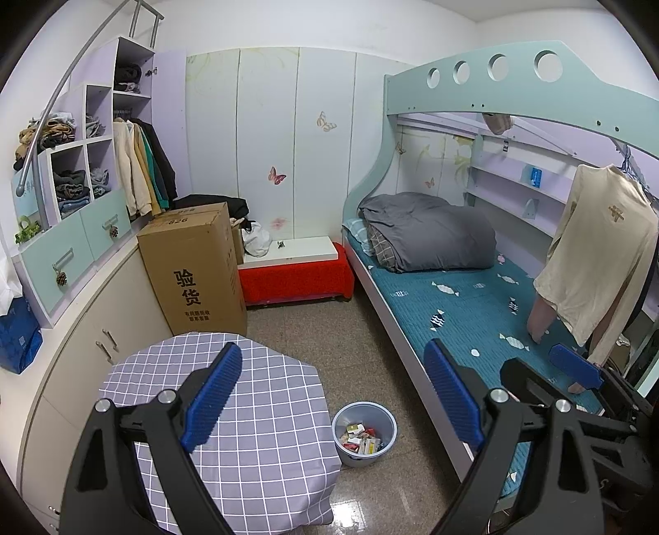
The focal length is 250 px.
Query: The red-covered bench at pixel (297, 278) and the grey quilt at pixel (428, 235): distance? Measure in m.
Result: 0.88 m
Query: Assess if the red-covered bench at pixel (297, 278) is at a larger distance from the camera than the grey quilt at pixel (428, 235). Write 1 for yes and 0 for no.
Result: 1
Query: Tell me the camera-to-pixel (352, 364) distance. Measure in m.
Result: 1.40 m
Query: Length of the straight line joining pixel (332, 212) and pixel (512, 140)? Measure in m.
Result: 1.57 m
